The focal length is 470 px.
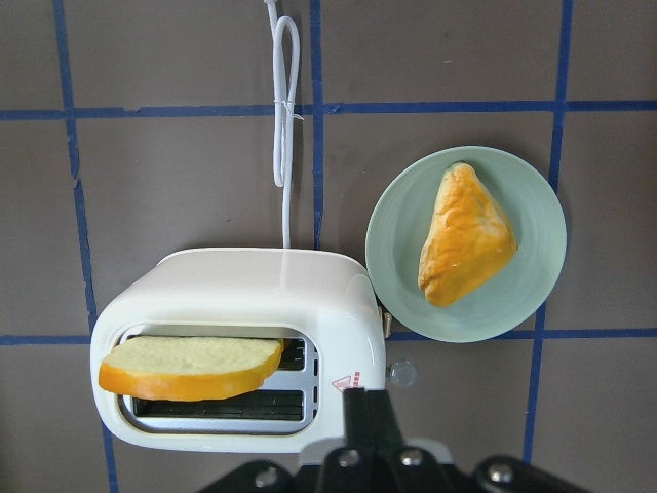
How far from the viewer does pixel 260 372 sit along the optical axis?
0.29m

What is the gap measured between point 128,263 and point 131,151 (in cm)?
11.7

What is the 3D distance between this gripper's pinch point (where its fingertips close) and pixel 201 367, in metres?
0.15

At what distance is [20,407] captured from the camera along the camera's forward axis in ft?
1.77

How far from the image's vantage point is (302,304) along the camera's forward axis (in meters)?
0.35

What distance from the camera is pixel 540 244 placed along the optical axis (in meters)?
0.48

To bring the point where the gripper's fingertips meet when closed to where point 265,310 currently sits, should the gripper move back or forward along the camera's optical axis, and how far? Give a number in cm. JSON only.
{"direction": "forward", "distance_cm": 18.4}

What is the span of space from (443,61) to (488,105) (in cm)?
6.1

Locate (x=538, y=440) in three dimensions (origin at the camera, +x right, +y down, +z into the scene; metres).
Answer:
(0.234, 0.226, 0.544)

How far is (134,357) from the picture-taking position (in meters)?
0.29

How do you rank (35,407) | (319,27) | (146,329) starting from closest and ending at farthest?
1. (146,329)
2. (319,27)
3. (35,407)

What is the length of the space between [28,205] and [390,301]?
1.270 ft

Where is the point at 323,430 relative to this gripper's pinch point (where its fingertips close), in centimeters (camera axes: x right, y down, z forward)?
(-1.9, 8.2, 20.1)

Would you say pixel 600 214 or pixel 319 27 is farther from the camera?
pixel 600 214

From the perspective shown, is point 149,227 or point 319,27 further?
point 149,227

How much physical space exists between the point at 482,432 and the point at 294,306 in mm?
328

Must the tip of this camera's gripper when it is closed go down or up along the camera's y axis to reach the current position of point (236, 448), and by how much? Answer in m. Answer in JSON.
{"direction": "down", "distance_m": 0.097}

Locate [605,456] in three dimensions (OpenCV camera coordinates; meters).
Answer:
(0.315, 0.248, 0.549)

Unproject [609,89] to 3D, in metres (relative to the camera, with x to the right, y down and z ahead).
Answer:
(0.269, -0.151, 0.463)

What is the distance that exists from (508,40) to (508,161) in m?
0.12

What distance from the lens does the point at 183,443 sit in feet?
1.19

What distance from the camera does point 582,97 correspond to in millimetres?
464

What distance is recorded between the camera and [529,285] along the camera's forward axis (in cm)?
49.0

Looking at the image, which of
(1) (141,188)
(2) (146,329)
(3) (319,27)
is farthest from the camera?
(1) (141,188)

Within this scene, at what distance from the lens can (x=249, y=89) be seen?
463 millimetres

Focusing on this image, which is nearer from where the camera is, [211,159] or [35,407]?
[211,159]

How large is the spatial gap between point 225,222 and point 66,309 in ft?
0.66
